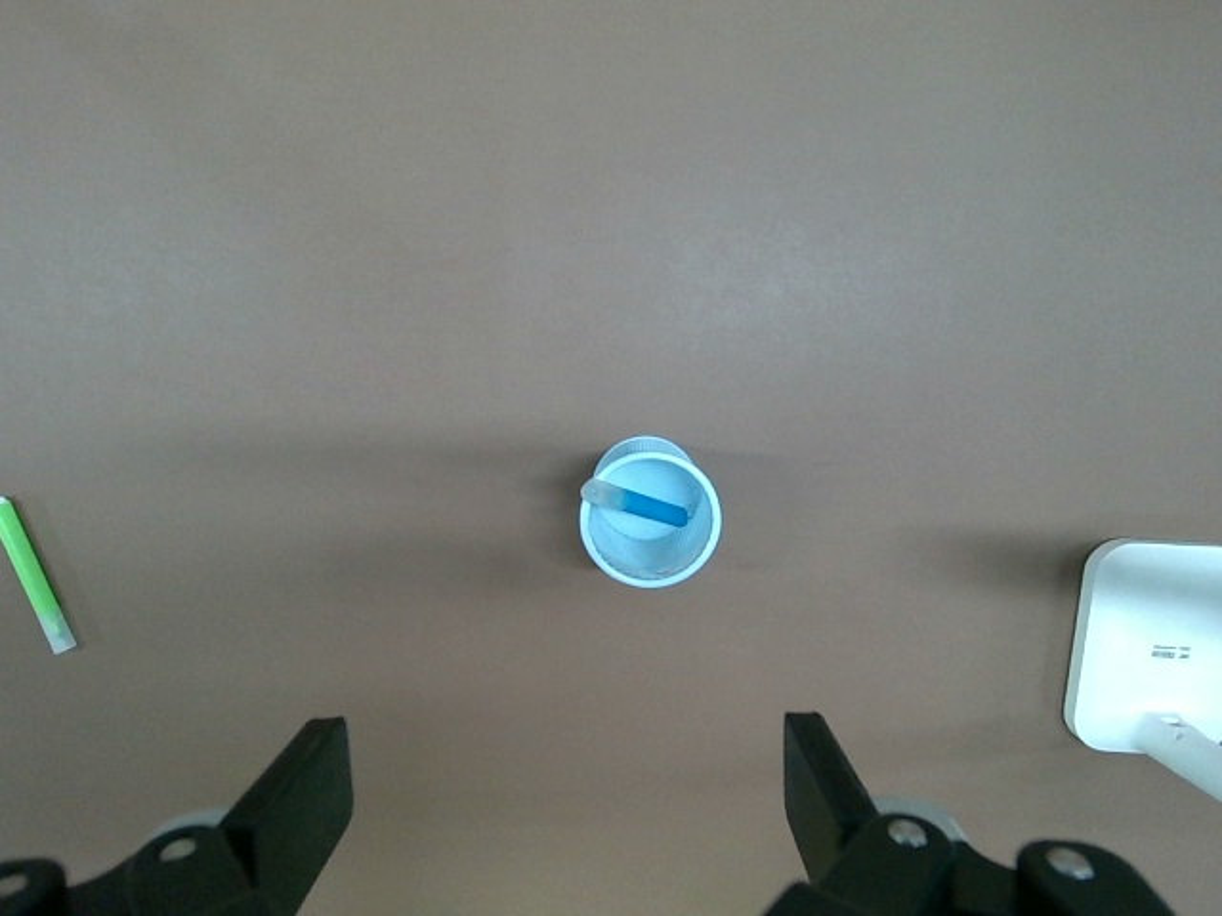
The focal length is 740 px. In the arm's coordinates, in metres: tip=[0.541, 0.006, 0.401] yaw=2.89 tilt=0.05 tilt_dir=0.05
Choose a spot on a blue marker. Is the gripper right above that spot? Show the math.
Blue marker: at (648, 506)
Going straight down, the gripper lands at: (619, 474)
Gap right in the picture: about 0.020 m
Gap up in the picture: about -0.023 m
Picture right, in the arm's axes = (cos(yaw), sin(yaw)) = (cos(2.89), sin(2.89)) = (-0.969, 0.249)
Picture up, in the arm's axes = (-sin(yaw), cos(yaw)) = (-0.249, -0.969)
Move = gap right * picture right + gap up * picture up = 0.020 * (-0.969, 0.249) + (-0.023) * (-0.249, -0.969) = (-0.014, 0.027) m
Target = tip + move = (0.541, 0.006) + (-0.014, 0.027) = (0.527, 0.033) m
Distance to move = sqrt((-0.014)^2 + 0.027^2) = 0.030 m
Lined up (within 0.02 m)? 0.030 >= 0.02, so no
